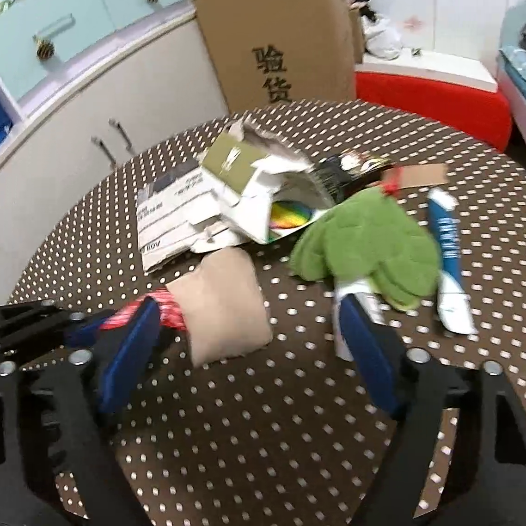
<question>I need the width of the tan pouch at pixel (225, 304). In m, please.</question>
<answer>0.048 metres.</answer>
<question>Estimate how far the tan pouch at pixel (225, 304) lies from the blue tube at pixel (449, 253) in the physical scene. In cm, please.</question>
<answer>13.3 centimetres.</answer>
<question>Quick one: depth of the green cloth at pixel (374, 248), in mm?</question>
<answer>138 millimetres.</answer>
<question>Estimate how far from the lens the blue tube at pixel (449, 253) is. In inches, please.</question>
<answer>5.3 inches.</answer>
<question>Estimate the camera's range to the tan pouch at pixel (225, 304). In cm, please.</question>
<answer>15.4 centimetres.</answer>
